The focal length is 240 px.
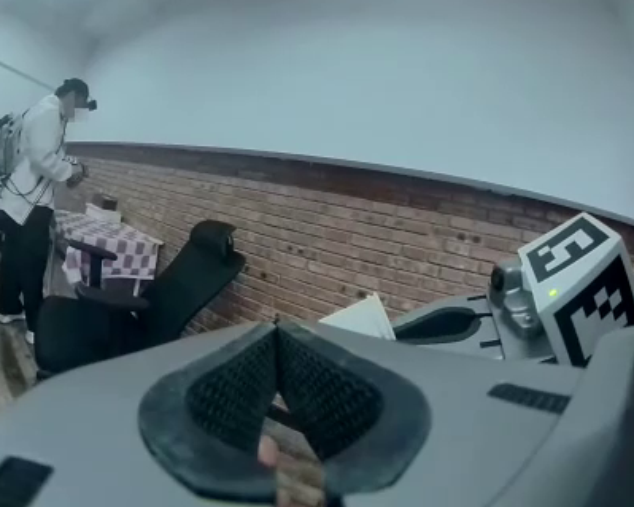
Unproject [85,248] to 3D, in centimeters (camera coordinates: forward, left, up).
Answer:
(82.9, 107.5, -3.1)

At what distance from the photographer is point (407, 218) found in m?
1.107

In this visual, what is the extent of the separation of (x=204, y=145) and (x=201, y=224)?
0.498m

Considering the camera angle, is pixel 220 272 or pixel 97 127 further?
pixel 97 127

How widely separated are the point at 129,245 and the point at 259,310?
2.881 feet

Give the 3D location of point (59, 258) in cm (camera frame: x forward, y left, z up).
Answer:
(89.5, 139.5, -10.7)

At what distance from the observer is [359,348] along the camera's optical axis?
3.55 inches

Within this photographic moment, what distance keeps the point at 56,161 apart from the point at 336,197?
158.5cm

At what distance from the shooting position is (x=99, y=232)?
106.7cm

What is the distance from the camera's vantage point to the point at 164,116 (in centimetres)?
131.4

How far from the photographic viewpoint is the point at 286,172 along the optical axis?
124.1 cm

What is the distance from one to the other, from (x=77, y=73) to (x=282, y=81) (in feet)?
11.361

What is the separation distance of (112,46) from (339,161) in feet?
11.148

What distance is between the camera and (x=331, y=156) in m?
1.044

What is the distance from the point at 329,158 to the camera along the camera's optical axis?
104.8cm

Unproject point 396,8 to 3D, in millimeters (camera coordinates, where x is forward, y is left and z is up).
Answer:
(913, -519, 1306)

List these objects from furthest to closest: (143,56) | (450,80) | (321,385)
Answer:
(143,56) > (450,80) > (321,385)

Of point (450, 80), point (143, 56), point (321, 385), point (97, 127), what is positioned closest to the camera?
point (321, 385)

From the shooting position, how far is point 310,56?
104.4 centimetres

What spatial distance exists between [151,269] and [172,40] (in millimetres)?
1955

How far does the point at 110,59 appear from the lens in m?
1.591

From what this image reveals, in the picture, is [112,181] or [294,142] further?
[112,181]

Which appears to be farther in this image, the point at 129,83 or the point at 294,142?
the point at 129,83
